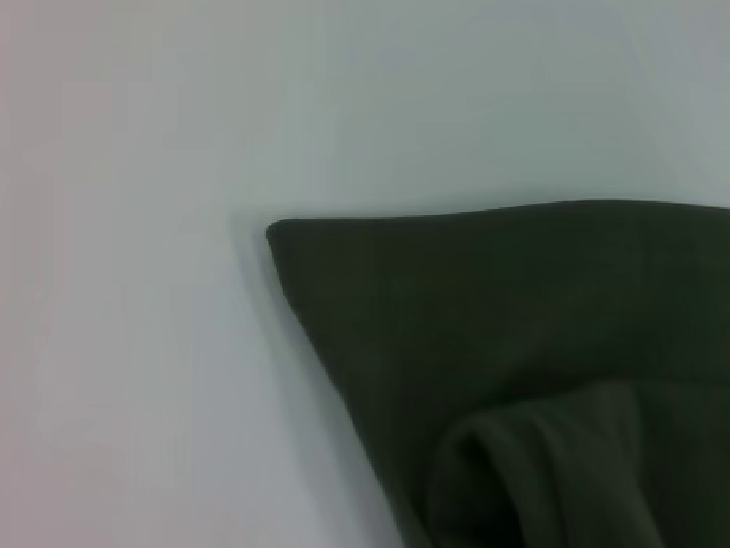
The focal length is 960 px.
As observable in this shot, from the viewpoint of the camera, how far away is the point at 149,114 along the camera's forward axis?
225mm

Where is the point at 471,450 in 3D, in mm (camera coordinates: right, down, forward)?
(24, 40, 217)

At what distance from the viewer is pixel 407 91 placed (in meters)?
0.260

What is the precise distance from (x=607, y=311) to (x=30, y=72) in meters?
0.154

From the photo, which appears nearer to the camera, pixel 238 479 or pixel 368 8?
pixel 238 479

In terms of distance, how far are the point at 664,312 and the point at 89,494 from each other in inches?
6.30

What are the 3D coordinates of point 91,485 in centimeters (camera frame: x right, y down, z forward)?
(-5.1, 4.0, 18.4)

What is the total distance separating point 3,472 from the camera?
180 millimetres

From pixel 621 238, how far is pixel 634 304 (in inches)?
0.76

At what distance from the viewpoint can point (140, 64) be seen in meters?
0.230

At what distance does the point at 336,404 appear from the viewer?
214 mm

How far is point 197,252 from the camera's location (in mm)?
214

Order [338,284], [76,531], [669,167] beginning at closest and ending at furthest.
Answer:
[76,531]
[338,284]
[669,167]

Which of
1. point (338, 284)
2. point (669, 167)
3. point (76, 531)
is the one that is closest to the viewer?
point (76, 531)

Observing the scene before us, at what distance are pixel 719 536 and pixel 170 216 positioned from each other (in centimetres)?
15.9

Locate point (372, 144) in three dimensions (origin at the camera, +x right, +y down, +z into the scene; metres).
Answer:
(0.002, -0.033, 0.246)

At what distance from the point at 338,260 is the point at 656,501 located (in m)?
0.102

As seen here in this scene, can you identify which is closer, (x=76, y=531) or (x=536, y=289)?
(x=76, y=531)

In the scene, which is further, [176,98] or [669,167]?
[669,167]

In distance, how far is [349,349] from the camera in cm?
21.9

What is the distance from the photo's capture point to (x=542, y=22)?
0.296 metres

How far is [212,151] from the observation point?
8.95 inches

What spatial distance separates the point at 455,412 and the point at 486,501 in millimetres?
22
